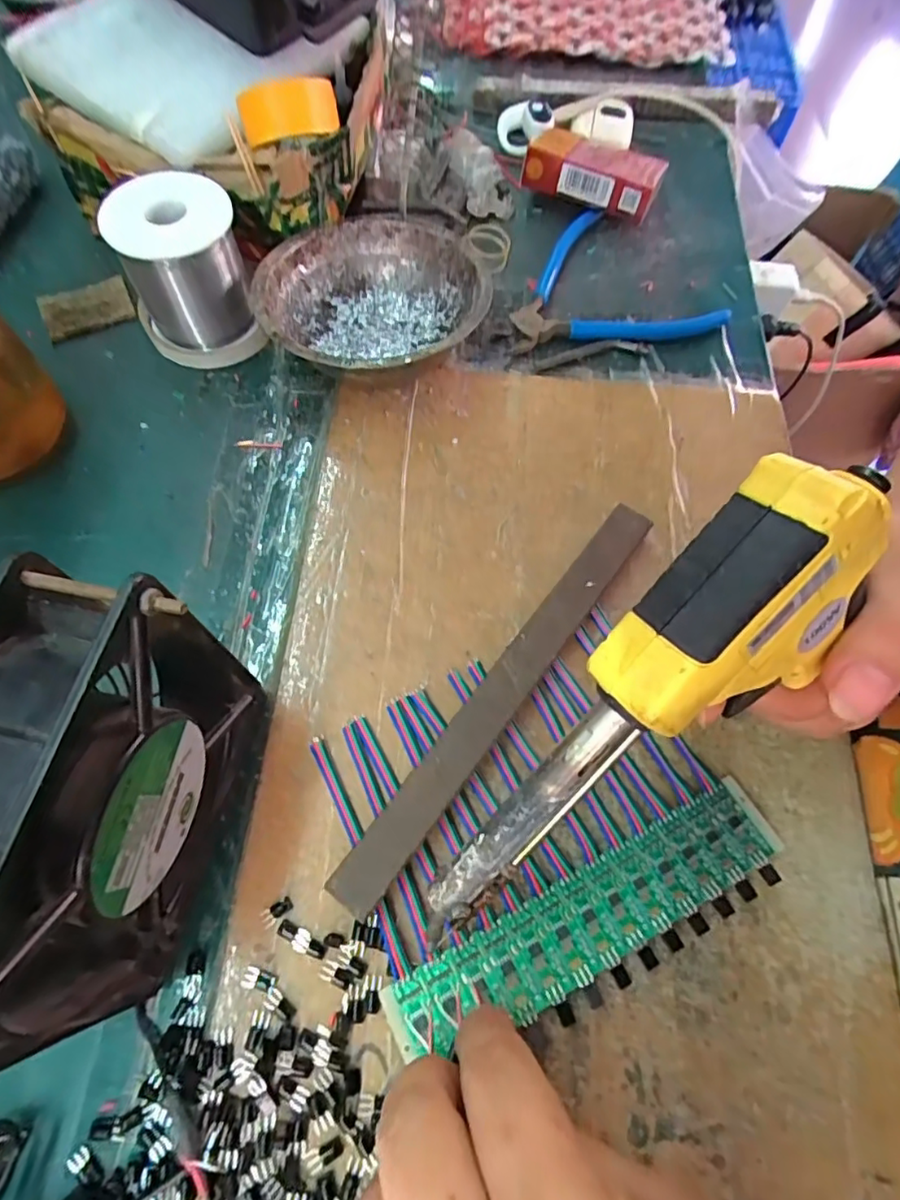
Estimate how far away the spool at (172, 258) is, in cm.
31.9
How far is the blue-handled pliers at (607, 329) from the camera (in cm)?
37.1
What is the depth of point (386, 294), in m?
0.307
